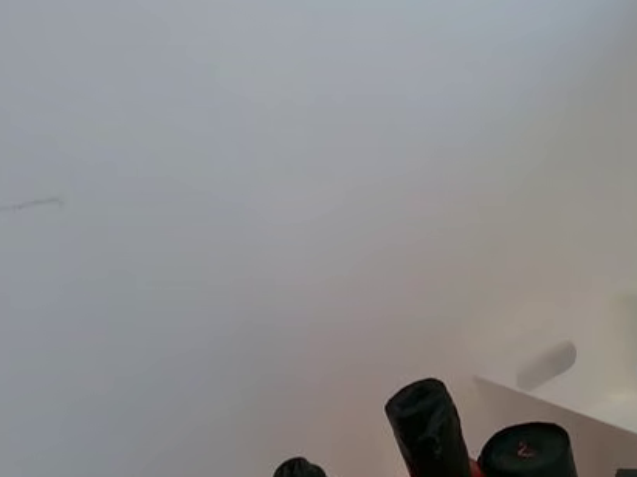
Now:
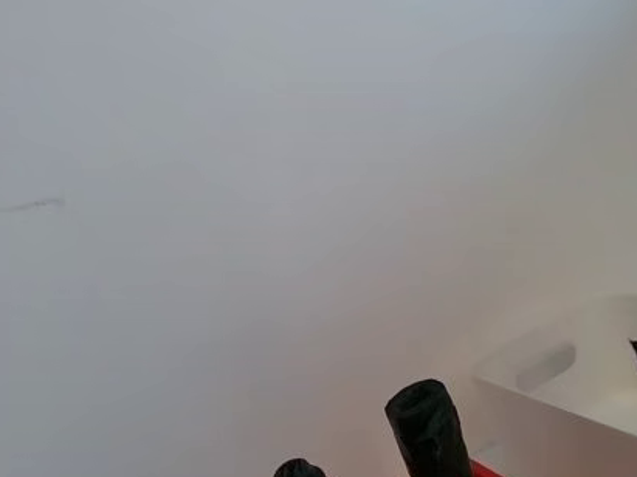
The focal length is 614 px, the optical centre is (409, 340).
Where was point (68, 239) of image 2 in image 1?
[68, 237]
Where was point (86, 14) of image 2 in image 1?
[85, 12]
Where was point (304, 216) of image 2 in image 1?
[304, 214]
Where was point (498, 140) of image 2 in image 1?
[499, 138]
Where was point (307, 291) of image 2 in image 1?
[308, 290]
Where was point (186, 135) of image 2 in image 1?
[186, 133]
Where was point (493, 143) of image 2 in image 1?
[494, 141]
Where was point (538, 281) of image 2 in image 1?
[539, 279]
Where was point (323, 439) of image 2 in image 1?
[323, 437]
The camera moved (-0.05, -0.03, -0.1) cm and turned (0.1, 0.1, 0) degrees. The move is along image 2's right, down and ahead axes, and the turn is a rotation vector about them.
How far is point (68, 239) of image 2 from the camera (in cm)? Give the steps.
Match in image 1: (68, 237)
Lens distortion: small
Corrected for the turn = (68, 237) rotated by (-0.1, -0.1, 0) degrees = (67, 238)
Parallax in x = 67 - 68 = -1 px, too small to triangulate
Depth ~ 42.8 cm
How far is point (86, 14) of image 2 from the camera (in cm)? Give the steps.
Match in image 1: (85, 12)
Lens distortion: small
Corrected for the turn = (85, 12) rotated by (-0.1, -0.1, 0) degrees = (84, 13)
Parallax in x = 84 - 86 = -2 px, too small to triangulate
Depth ~ 40.9 cm
